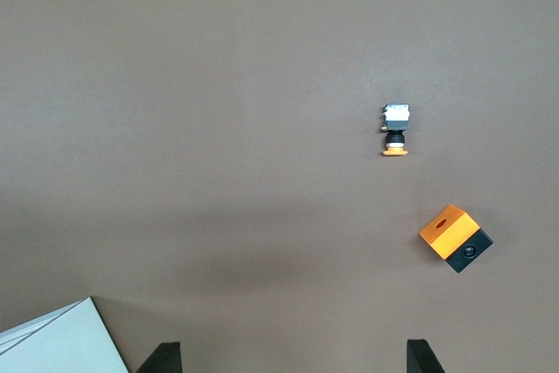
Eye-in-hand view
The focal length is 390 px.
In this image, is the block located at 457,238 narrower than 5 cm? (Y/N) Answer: N.
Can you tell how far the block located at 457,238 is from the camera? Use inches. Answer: 22.3 in.
